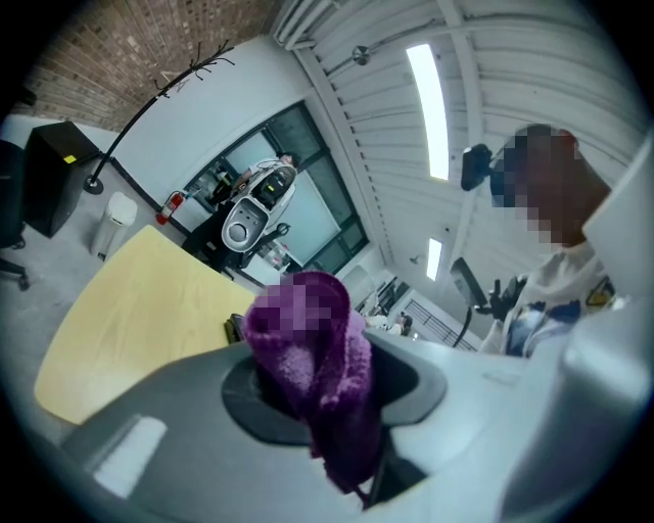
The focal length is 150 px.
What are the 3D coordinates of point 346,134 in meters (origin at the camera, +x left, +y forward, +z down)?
(-0.317, 2.060, -1.940)

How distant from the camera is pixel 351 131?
2055 mm

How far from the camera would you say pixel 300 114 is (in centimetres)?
192.9

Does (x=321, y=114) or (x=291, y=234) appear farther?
(x=291, y=234)

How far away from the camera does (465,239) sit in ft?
5.922

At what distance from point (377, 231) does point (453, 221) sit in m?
1.860

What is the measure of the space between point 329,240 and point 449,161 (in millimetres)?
2750

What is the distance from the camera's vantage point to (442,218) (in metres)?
1.965

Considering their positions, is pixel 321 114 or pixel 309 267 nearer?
pixel 321 114

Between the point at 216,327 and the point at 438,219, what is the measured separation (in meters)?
2.778

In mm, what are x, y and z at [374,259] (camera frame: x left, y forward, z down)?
(-1327, 4173, 117)

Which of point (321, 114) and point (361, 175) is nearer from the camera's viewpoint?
point (321, 114)

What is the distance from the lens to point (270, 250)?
2.661 meters

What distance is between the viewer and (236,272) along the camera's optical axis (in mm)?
2282

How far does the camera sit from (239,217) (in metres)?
1.154

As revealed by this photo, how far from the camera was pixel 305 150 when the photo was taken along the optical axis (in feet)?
7.483

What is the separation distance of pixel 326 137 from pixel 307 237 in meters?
1.922

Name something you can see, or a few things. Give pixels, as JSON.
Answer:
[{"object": "cloth", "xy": [317, 351]}]
